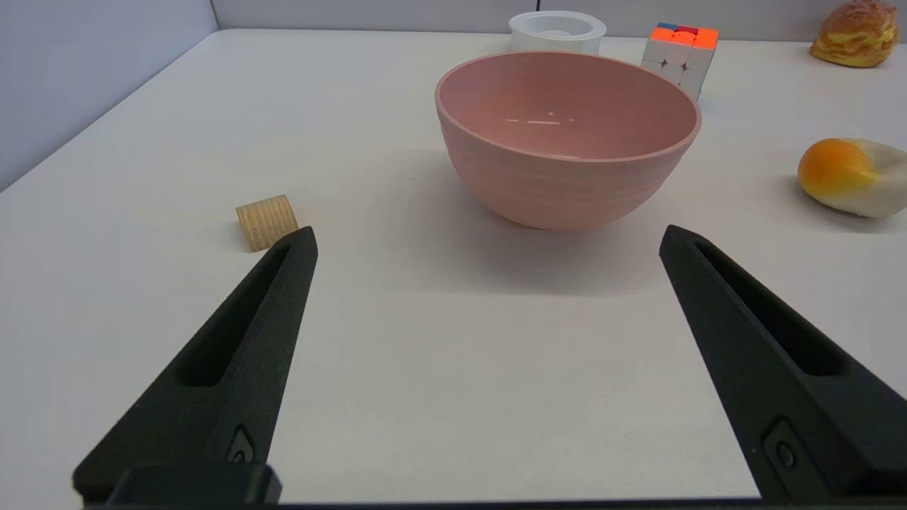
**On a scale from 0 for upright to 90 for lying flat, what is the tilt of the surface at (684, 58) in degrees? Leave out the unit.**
2

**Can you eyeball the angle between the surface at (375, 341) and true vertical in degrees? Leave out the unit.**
90

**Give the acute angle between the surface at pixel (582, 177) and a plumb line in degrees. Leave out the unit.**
12

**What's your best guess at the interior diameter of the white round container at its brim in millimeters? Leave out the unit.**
90

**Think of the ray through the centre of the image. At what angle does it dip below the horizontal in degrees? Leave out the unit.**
42

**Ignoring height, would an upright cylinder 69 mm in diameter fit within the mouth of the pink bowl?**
yes

